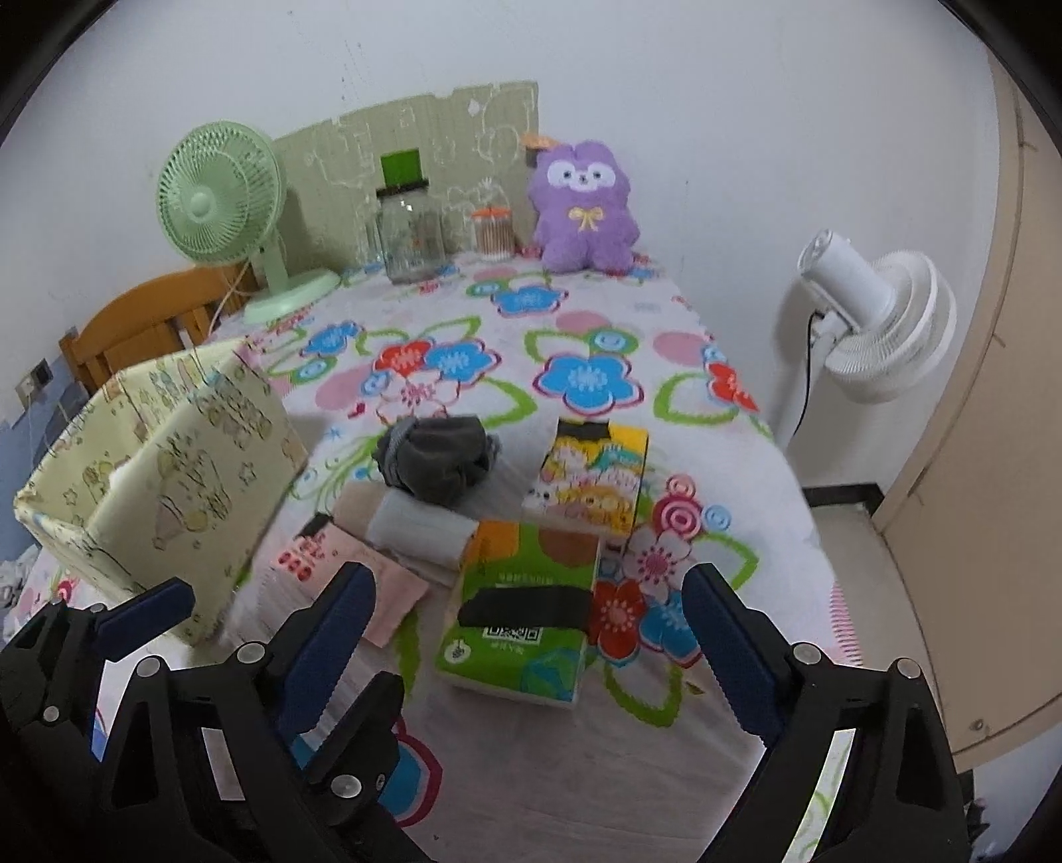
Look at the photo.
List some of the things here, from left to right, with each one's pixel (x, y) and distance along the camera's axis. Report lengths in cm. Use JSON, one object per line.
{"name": "pink packet", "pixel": [314, 559], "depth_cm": 18.6}
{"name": "rolled white sock", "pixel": [401, 524], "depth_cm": 19.7}
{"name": "glass jar", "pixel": [409, 232], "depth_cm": 45.7}
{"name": "dark gray cloth", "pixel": [436, 461], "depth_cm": 19.9}
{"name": "green tissue pack", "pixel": [540, 664], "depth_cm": 13.0}
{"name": "purple plush toy", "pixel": [579, 194], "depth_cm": 43.9}
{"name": "yellow cartoon packet", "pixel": [589, 479], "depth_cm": 19.4}

